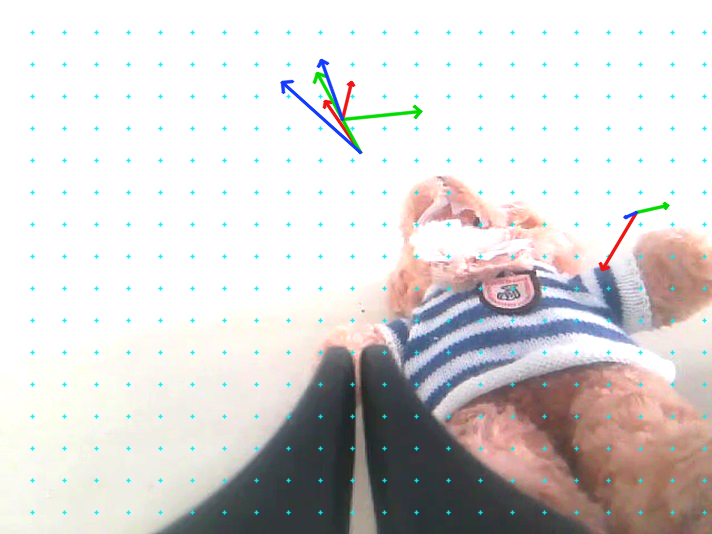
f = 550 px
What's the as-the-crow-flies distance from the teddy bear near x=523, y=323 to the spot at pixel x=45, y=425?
316 millimeters
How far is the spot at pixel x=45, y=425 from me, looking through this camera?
368 millimeters
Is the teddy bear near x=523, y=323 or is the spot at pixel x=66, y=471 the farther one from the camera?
the spot at pixel x=66, y=471
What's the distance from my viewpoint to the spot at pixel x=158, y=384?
387 millimeters
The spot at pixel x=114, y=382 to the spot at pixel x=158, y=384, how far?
35 millimeters
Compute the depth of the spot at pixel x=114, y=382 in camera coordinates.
395 millimeters
